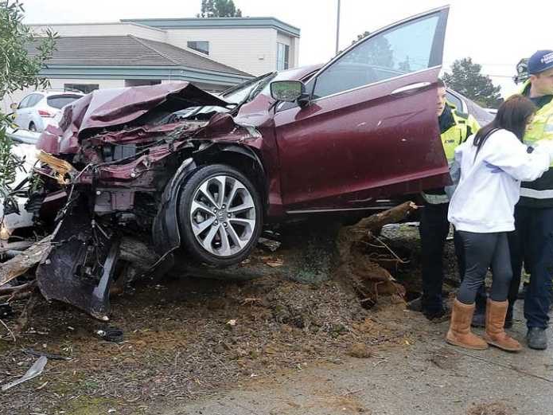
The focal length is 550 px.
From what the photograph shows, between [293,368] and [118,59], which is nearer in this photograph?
[293,368]

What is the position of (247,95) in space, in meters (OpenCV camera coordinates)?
(-0.28, -1.06, 5.24)

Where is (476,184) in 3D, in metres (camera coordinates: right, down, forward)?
(1.36, -0.16, 3.79)

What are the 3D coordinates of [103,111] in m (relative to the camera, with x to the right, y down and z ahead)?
(-1.32, -0.74, 4.23)

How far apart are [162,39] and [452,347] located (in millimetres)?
29562

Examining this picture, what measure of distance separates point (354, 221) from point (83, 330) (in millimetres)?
2545

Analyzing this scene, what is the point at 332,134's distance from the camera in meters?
4.43

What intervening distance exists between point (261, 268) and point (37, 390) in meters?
2.04

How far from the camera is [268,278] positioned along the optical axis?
4.55 metres

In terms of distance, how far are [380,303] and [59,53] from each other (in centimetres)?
2647

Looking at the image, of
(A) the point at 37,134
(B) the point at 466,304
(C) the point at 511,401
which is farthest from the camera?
(A) the point at 37,134

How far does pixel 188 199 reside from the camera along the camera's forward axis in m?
3.82

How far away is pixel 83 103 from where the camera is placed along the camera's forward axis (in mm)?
4682

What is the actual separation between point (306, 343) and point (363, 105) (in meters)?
1.92

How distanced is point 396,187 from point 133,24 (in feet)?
90.6

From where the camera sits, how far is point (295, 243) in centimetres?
500

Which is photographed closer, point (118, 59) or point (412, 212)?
point (412, 212)

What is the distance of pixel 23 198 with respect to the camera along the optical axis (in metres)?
4.78

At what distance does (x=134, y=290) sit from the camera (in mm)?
4687

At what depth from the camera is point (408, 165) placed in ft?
14.5

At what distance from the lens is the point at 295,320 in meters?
4.09

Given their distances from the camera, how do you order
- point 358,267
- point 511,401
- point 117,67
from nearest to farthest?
point 511,401 < point 358,267 < point 117,67
